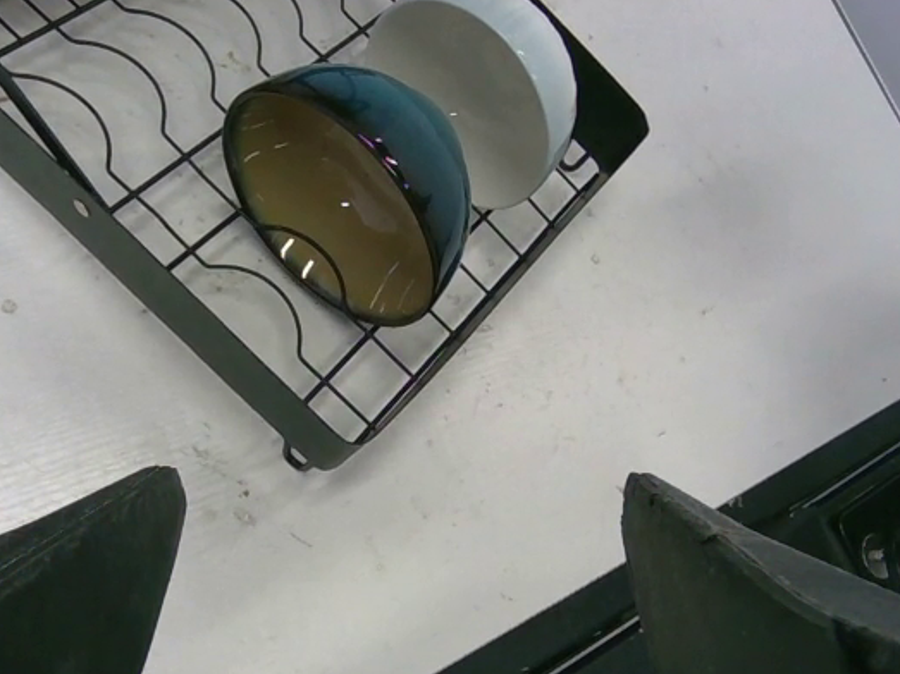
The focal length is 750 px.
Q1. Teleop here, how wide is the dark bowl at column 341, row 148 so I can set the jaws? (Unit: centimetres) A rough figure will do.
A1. roughly 12 centimetres

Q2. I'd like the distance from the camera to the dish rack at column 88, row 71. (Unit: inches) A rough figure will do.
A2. roughly 15 inches

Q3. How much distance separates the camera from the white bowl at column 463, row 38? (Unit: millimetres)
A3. roughly 350 millimetres

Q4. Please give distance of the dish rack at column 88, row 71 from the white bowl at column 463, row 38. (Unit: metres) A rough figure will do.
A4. roughly 0.20 metres

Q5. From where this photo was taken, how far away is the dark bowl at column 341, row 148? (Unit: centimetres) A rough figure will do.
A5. roughly 29 centimetres

